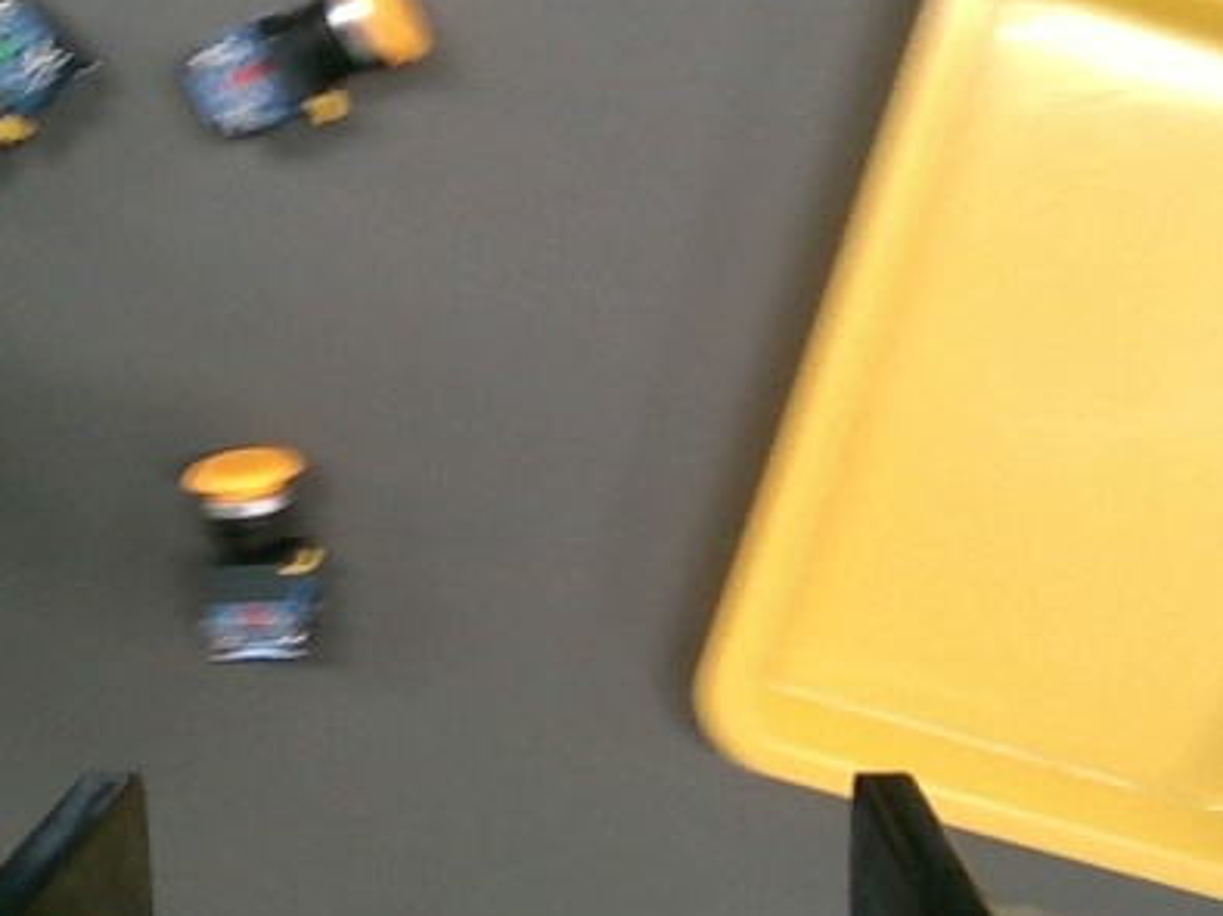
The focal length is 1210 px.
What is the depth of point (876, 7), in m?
0.434
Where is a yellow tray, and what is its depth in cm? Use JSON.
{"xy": [1150, 482], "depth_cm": 46.5}
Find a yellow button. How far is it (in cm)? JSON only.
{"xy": [246, 473], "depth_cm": 45.4}
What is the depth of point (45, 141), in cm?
45.3
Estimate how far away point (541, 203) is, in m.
0.452
